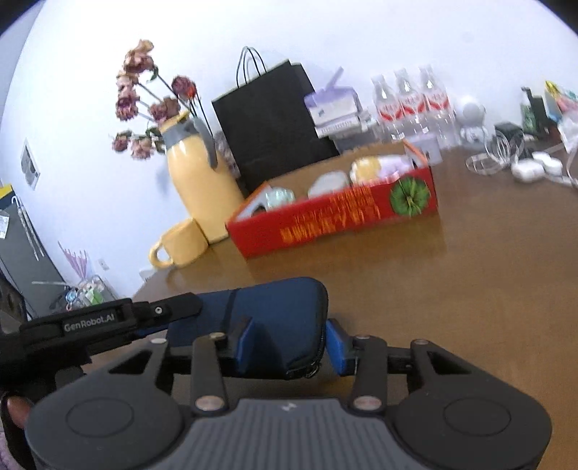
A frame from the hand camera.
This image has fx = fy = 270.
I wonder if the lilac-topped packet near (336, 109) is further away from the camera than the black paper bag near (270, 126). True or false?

False

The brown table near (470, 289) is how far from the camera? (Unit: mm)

Close to 202 mm.

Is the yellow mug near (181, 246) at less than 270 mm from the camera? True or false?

False

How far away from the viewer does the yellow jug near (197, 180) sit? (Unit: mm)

Depth: 542 mm.

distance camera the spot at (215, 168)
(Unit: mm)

The depth is 547 mm.

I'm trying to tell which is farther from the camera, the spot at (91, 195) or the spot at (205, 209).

The spot at (91, 195) is further away.

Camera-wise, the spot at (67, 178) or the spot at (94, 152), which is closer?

The spot at (94, 152), by the look of it.

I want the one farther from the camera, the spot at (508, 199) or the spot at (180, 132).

The spot at (180, 132), I'd say.

